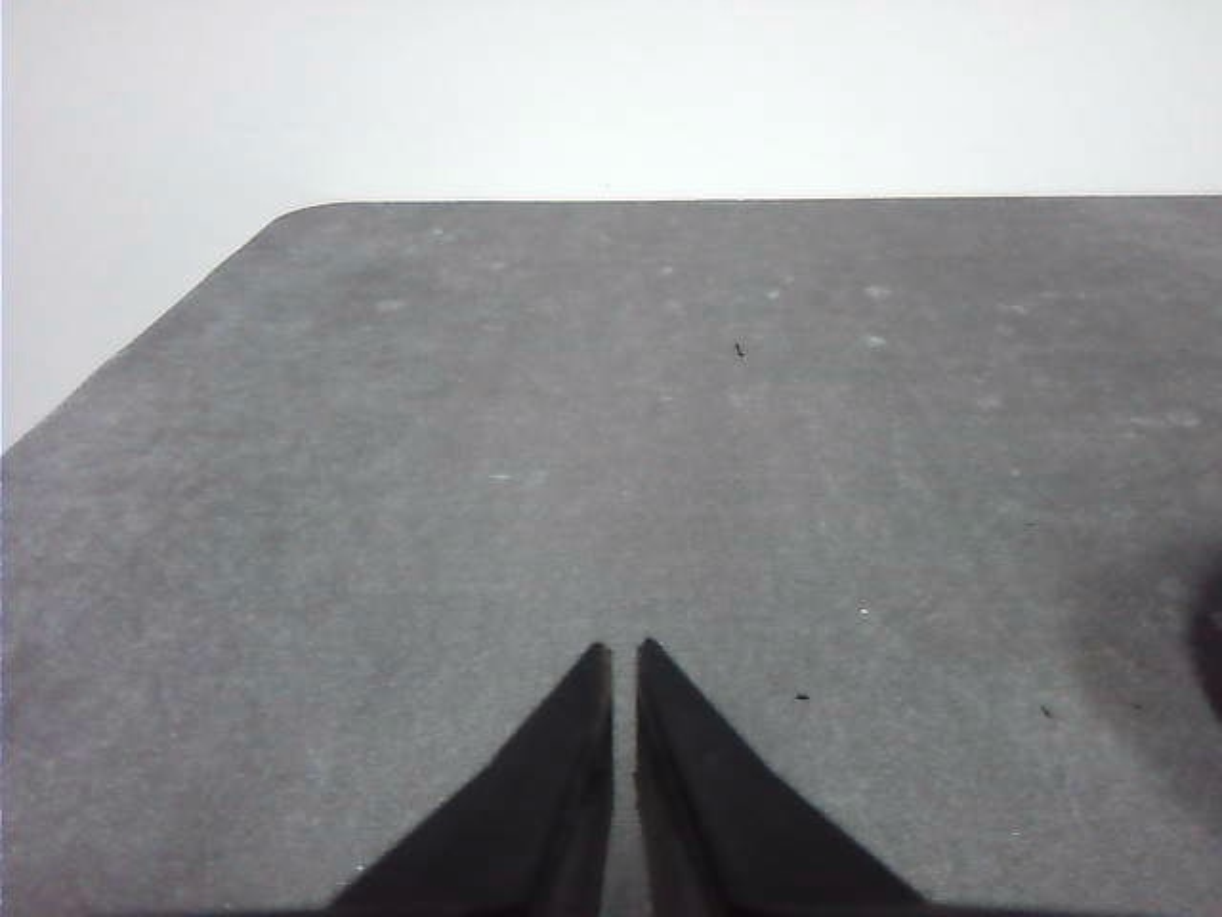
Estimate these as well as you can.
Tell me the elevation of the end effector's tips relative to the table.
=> I'd estimate 11.7 centimeters.
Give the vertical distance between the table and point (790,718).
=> It's 0.0 centimeters up.
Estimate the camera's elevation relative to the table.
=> The camera is at 21.0 centimeters.
